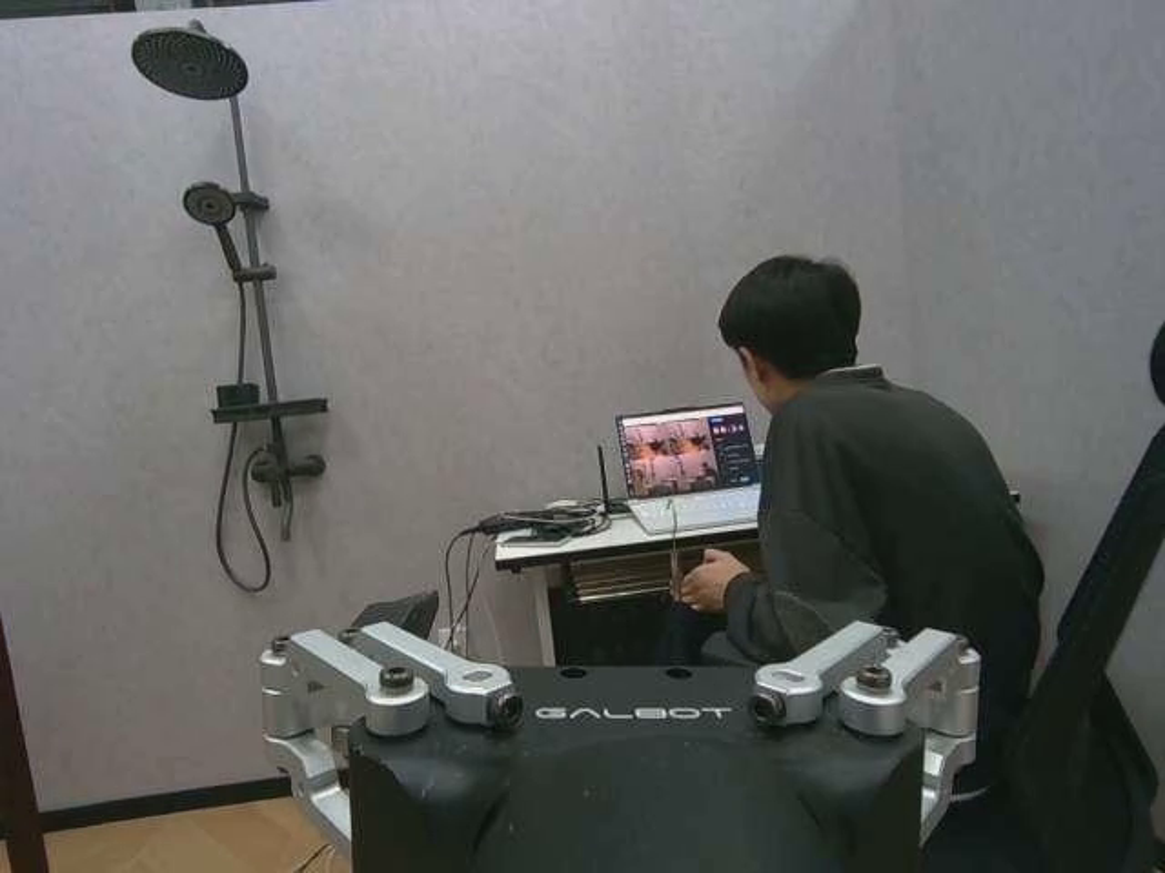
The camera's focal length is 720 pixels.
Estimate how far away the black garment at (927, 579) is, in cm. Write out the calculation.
Actual span ≈ 42.7 cm
Opposite edges: (764, 479), (1036, 647)
Span in pixels = √((1036 − 764)² + (647 − 479)²) = 320 px
Distance = focal length × actual span ÷ span in pixels = 720 × 42.7 ÷ 320 = 96.1 cm
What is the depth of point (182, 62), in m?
1.554
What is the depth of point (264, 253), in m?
1.955
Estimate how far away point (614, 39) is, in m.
1.980
